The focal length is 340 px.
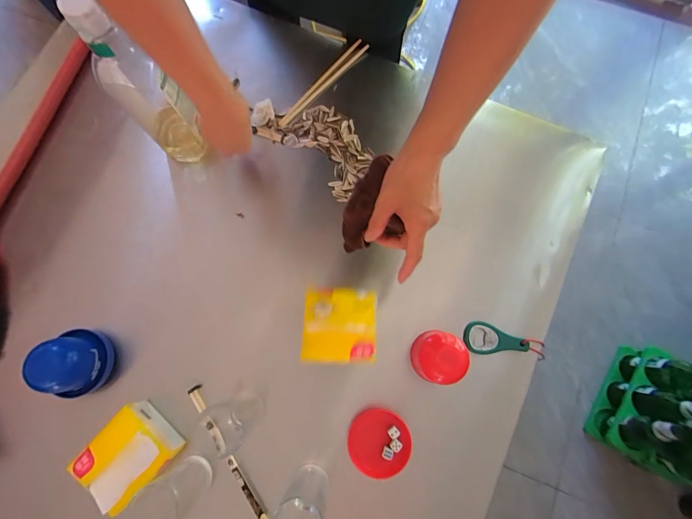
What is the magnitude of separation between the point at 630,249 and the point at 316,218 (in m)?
0.89

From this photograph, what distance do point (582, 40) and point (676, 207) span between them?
0.60 m

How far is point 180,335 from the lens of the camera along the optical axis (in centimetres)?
76.5

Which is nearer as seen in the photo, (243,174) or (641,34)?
(243,174)

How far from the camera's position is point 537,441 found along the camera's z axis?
34.22 inches

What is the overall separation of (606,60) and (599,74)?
0.05 m

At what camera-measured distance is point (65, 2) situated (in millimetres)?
326

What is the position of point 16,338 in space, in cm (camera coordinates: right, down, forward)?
(-50.4, 12.1, 51.4)

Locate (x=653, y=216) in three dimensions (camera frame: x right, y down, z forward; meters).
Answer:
(0.915, -0.129, 1.002)

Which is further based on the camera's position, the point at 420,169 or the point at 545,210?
the point at 545,210

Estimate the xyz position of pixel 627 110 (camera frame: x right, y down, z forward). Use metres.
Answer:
(0.847, -0.449, 1.014)

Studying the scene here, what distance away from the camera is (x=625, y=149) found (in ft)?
3.27

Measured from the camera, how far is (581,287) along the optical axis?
36.24 inches

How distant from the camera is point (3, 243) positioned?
0.52 metres

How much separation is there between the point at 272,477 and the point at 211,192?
0.68 metres

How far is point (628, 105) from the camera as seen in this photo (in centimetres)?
101.0

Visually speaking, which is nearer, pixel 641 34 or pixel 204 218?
pixel 204 218

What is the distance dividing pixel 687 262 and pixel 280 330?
1.08 m

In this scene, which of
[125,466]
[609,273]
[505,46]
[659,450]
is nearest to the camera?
[505,46]

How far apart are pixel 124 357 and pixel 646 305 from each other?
1.21 metres

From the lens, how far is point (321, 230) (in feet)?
3.21

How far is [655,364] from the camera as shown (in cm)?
79.2

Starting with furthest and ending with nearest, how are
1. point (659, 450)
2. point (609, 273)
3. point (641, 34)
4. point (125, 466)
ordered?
point (641, 34) → point (609, 273) → point (659, 450) → point (125, 466)
